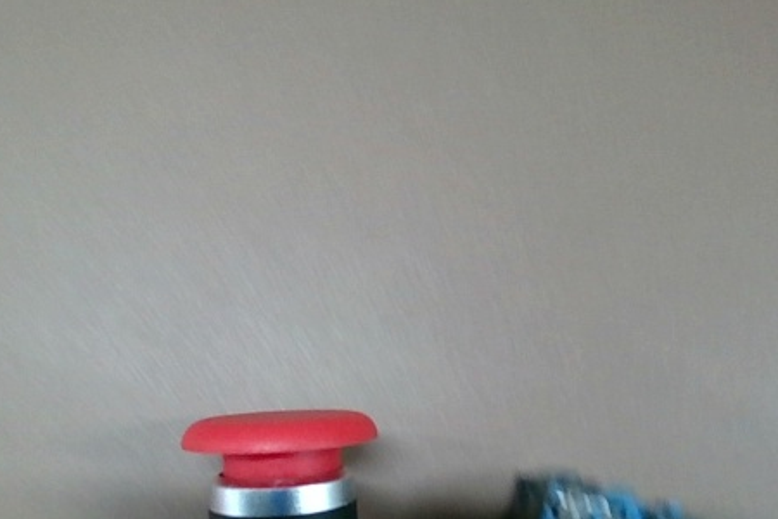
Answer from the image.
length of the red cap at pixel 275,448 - 31 millimetres.
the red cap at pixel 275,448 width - 14 millimetres.
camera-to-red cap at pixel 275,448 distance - 126 millimetres.
